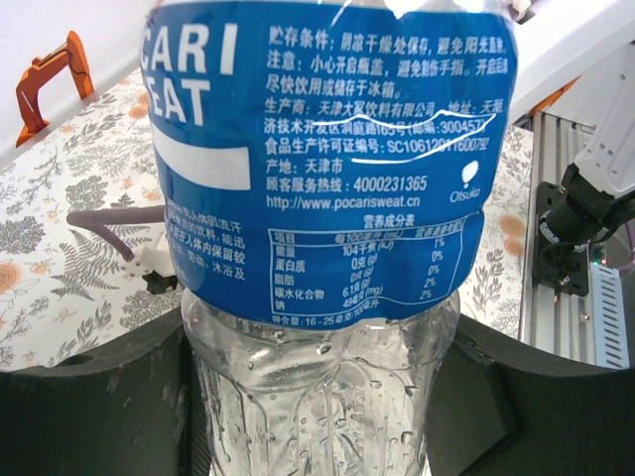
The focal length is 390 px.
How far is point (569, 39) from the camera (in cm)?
18.8
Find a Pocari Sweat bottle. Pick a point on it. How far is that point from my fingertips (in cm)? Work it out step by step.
Where the fingertips would meet: pixel (317, 287), depth ≈ 14.9 cm
Pocari Sweat bottle: pixel (327, 131), depth ≈ 5.4 cm
Ahead = object depth - fingertip depth = 5.4 - 14.9 = -9.5 cm
Right of the fingertips ≈ 0.1 cm
Down from the fingertips ≈ -3.4 cm
Total distance = sqrt(ahead^2 + right^2 + down^2) = sqrt((-9.5)^2 + 0.1^2 + (-3.4)^2) = 10.1 cm
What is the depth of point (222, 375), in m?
0.082
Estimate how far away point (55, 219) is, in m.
0.485
